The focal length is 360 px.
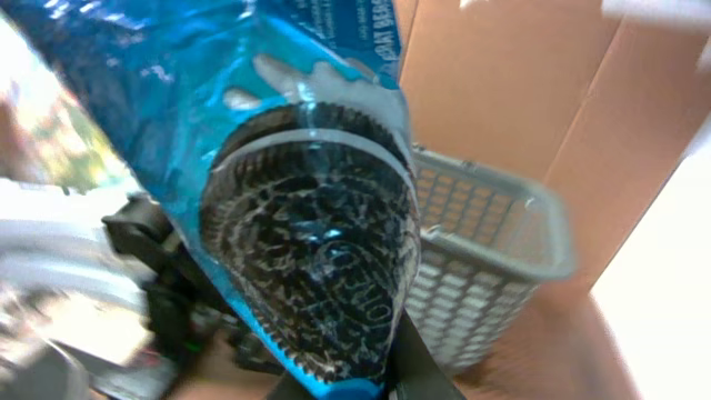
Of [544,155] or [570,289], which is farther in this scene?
[570,289]

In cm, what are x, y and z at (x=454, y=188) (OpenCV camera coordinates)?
(19.9, -2.0, 70.0)

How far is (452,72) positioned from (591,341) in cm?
62.8

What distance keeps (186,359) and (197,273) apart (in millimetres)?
184

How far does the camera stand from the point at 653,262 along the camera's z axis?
0.718 metres

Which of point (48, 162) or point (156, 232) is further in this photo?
point (48, 162)

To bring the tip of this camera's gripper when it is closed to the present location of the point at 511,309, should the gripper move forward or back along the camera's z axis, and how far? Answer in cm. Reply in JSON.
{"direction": "forward", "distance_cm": 38.5}

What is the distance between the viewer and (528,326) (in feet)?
2.419

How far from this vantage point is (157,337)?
1.604 ft

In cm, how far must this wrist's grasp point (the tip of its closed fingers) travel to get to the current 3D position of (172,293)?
42.2

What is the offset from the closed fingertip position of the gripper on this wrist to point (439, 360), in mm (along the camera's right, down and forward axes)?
(141, 227, 485)

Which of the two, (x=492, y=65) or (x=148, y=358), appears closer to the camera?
(x=148, y=358)

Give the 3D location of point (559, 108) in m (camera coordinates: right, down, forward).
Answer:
(0.429, -0.187, 0.742)

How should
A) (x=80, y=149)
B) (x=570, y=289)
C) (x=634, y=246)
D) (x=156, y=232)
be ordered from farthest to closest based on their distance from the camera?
(x=80, y=149) → (x=570, y=289) → (x=634, y=246) → (x=156, y=232)

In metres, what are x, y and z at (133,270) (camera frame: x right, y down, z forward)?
(-0.258, 0.085, 0.422)

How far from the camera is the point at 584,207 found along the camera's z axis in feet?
2.658

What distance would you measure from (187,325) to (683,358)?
78.2 centimetres

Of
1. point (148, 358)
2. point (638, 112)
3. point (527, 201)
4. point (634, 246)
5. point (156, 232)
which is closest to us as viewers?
point (156, 232)

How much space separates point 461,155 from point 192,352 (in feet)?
2.199

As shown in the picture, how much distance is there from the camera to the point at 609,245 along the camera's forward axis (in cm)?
83.0

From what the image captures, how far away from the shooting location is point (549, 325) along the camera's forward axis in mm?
752

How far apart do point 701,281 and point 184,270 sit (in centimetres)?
80.3

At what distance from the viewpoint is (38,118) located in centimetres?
121.6

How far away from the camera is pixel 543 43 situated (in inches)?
27.69

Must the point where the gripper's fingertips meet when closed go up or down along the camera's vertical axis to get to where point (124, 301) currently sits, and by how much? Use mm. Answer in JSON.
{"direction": "down", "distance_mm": 95}

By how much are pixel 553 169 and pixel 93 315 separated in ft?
3.016

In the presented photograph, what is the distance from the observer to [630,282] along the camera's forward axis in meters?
0.771
